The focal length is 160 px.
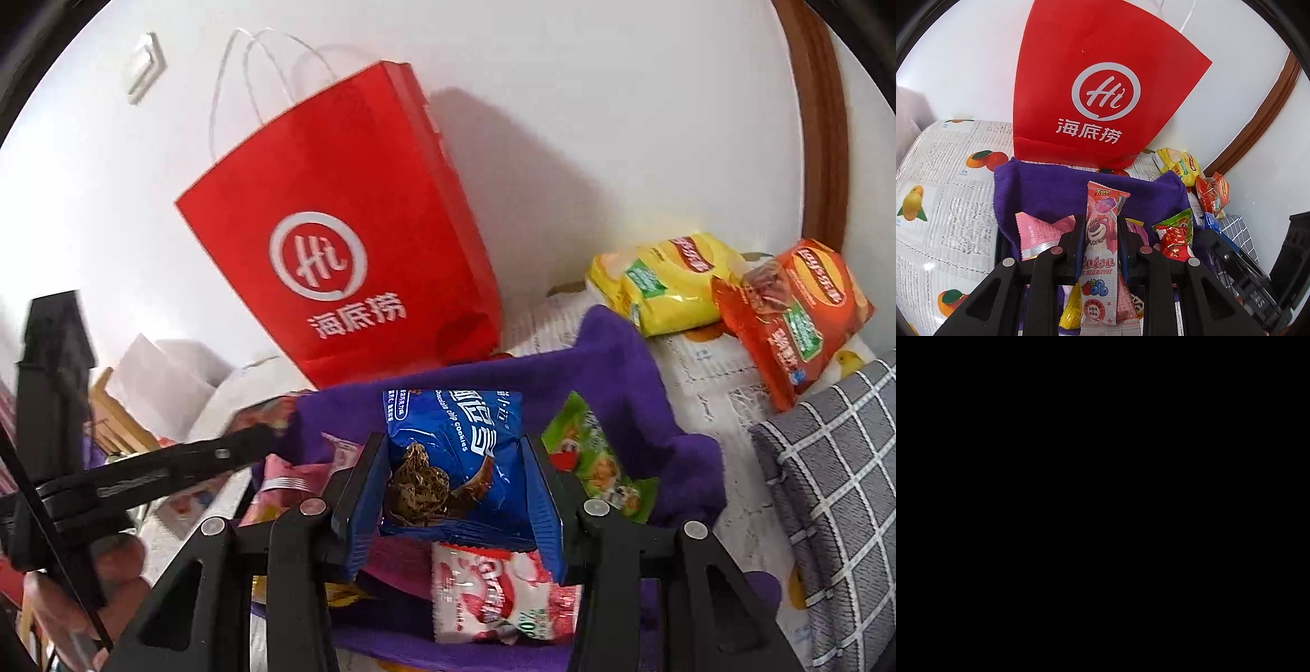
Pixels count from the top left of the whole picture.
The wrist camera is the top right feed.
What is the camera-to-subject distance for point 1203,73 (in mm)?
146

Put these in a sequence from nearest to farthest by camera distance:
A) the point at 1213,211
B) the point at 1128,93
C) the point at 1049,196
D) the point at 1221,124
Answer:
1. the point at 1128,93
2. the point at 1049,196
3. the point at 1213,211
4. the point at 1221,124

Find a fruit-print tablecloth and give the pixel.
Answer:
[948, 194]

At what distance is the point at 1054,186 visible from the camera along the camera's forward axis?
8.92 inches

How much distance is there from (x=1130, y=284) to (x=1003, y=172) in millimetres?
199

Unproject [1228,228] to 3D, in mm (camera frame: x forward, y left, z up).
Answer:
(316, -353, -135)

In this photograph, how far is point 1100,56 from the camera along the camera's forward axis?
0.13 m

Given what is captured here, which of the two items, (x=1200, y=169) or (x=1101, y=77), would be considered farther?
(x=1200, y=169)

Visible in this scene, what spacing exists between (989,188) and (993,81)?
20.9cm

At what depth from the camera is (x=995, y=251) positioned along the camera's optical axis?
0.418 ft

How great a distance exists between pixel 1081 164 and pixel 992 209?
0.548 ft

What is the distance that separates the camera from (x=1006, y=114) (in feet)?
0.92

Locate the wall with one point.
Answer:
(993,56)

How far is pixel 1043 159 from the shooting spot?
257 millimetres

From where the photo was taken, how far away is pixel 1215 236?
12.1 cm

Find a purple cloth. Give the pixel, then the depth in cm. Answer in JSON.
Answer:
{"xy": [1050, 191], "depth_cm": 22.5}

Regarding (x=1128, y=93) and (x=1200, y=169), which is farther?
(x=1200, y=169)

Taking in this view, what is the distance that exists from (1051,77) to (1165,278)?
0.654 feet

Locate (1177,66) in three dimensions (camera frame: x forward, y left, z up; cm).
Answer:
(14.1, -9.5, 13.9)

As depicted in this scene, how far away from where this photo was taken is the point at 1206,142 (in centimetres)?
45.1

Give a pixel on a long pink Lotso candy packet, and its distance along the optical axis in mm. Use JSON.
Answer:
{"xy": [1100, 245], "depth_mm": 94}
